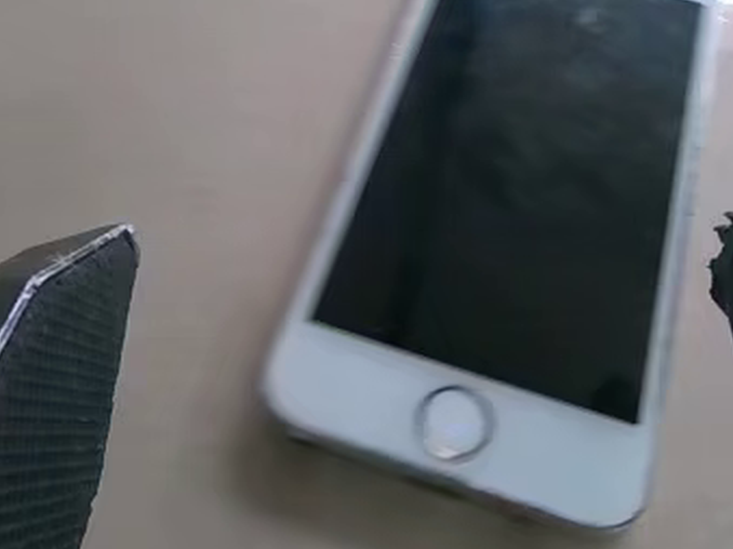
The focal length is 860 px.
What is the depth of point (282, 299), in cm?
14.3
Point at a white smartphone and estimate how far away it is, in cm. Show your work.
Position in the image: (476, 331)
Opposite edges: (354, 154), (681, 260)
Apparent span = sqrt((681 - 354)^2 + (260 - 154)^2) = 344 px
Real span: about 5.8 cm
Distance = focal length * real span / apparent span = 860 * 5.8 / 344 = 14.5 cm
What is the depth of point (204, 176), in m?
0.158
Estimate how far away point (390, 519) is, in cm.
12.5
